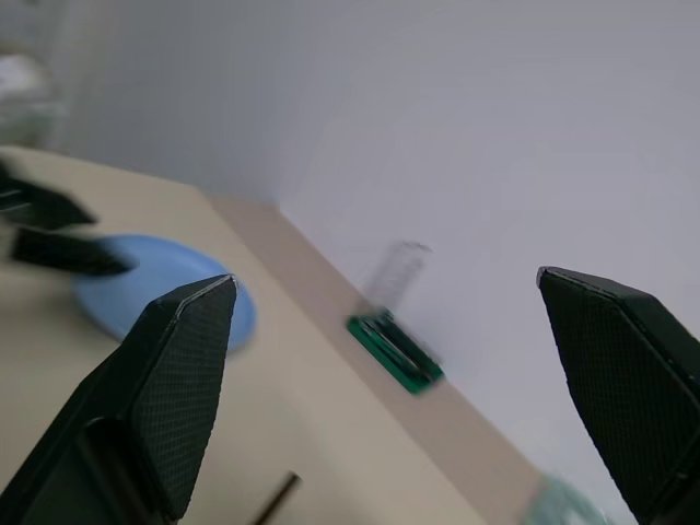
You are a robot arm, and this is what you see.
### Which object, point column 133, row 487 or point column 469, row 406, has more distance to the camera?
Point column 469, row 406.

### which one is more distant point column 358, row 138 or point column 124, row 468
Point column 358, row 138.

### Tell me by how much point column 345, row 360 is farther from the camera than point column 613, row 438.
0.503 metres.

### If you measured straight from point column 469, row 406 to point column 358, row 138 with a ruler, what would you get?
0.500 metres.

